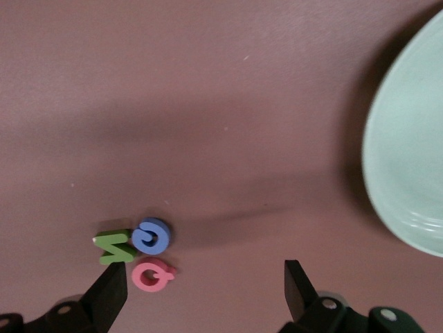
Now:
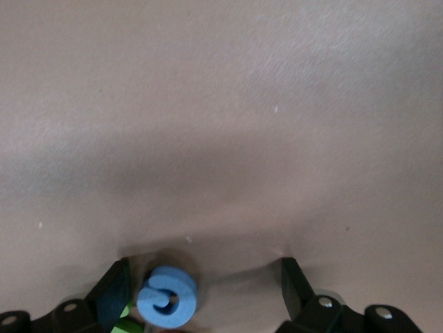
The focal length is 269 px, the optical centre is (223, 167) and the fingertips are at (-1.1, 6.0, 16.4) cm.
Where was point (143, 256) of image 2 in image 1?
[136, 211]
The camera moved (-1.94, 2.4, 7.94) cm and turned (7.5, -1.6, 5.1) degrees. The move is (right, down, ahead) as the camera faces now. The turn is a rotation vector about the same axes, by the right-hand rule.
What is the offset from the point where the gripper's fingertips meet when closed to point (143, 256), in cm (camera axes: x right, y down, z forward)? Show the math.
Same point in image 1: (136, 211)
Lens distortion: small
Corrected for the turn = (136, 211) rotated by (-7.5, 1.6, -5.1) degrees = (147, 255)
Parallax in x = 147 - 143 = 4 px, too small to triangulate
Depth ~ 14.4 cm
Right of the camera = (x - centre x) * depth / focal length = (143 - 223) * 14.4 / 269 = -4.3 cm
Down from the camera = (y - centre y) * depth / focal length = (256 - 167) * 14.4 / 269 = 4.8 cm
From the fingertips = (right, down, depth) - fingertips = (-4.3, 4.8, 14.4) - (-1.1, 6.0, 16.4) = (-3.2, -1.2, -2.0) cm
Would closing now pinch that exact spot? maybe
